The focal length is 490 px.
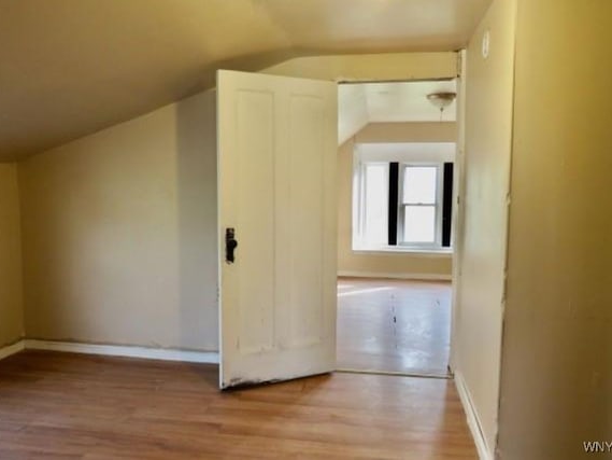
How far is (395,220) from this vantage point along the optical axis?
22.6ft

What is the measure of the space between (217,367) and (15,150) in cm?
199

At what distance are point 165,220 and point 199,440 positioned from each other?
1.57 metres

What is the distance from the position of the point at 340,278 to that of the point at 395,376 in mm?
3464

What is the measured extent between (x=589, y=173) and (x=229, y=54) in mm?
1969

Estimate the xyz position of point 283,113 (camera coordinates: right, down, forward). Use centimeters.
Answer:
(-14, -71, 298)

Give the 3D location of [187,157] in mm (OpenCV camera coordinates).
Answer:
(-813, -495, 3363)

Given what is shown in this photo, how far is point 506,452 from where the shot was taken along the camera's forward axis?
79.5 inches

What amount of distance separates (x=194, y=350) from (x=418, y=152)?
4414 mm

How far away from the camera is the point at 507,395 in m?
2.02

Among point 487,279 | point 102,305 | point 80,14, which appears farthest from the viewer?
point 102,305

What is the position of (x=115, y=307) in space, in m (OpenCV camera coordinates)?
(-1.38, 0.56, 3.55)

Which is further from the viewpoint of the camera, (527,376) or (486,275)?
(486,275)

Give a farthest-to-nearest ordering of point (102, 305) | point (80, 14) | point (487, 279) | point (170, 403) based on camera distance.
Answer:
point (102, 305)
point (170, 403)
point (487, 279)
point (80, 14)

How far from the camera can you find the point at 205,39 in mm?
2551

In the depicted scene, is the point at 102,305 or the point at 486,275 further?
the point at 102,305

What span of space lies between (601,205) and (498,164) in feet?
1.48

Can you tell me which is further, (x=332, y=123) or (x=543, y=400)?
(x=332, y=123)

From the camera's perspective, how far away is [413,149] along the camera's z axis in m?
6.69

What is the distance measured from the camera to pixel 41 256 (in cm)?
362

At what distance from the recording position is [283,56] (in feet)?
10.2

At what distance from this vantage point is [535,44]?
1853mm

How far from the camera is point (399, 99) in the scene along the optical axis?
5140mm
